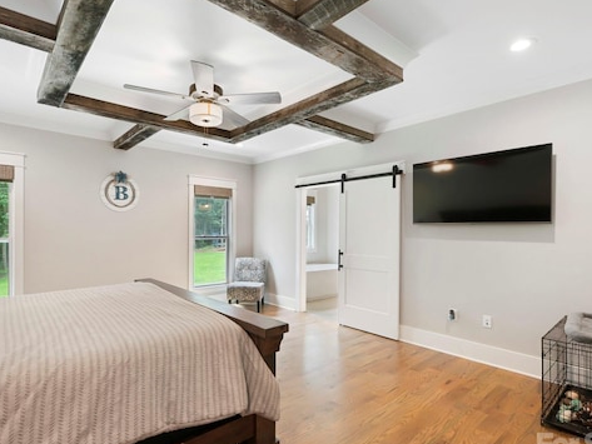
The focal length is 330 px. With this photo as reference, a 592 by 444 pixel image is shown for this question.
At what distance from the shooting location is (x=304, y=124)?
3.49 meters

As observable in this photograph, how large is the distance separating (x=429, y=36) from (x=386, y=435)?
2591 mm

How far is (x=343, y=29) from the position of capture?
2.10 metres

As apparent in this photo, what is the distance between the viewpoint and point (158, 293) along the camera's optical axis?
8.10 ft

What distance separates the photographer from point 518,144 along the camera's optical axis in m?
3.23

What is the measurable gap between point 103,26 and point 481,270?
3699mm

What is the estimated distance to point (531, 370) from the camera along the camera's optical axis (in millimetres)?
3071

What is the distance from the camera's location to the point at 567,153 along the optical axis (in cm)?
299

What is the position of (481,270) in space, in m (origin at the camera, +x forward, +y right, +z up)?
(3.40, 1.77, -0.48)

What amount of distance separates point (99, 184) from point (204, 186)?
1.55 m

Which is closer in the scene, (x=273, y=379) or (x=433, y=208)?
(x=273, y=379)

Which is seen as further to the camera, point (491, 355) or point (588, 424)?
point (491, 355)

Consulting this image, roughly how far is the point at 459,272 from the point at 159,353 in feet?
10.1

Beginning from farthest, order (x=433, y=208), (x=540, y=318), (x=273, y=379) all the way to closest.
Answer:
1. (x=433, y=208)
2. (x=540, y=318)
3. (x=273, y=379)

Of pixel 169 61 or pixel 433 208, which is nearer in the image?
pixel 169 61

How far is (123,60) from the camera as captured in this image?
2.47 m

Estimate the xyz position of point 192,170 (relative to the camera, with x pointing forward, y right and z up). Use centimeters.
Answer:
(509, -163, 78)

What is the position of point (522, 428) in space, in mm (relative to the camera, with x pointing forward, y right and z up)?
(2246, 1452, -1344)

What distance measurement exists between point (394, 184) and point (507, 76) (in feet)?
4.57

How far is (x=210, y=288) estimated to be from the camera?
17.4 feet

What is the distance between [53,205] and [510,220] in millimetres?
4831

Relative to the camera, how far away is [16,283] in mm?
3445

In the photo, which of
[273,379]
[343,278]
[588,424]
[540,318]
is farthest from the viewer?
[343,278]
